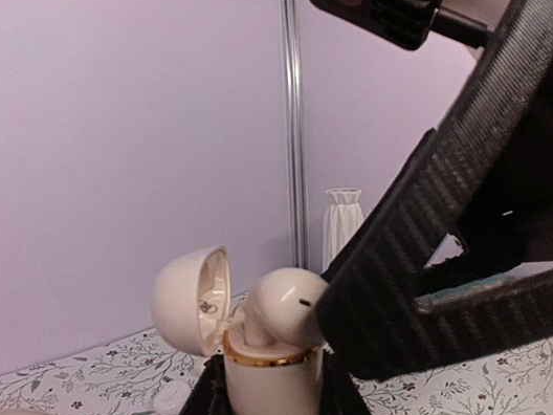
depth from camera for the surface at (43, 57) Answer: 44.5 centimeters
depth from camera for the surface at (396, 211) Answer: 5.1 centimeters
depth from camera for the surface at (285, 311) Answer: 6.2 centimeters
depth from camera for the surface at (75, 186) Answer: 51.5 centimeters
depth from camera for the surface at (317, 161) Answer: 87.9 centimeters
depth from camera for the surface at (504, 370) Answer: 41.8 centimeters
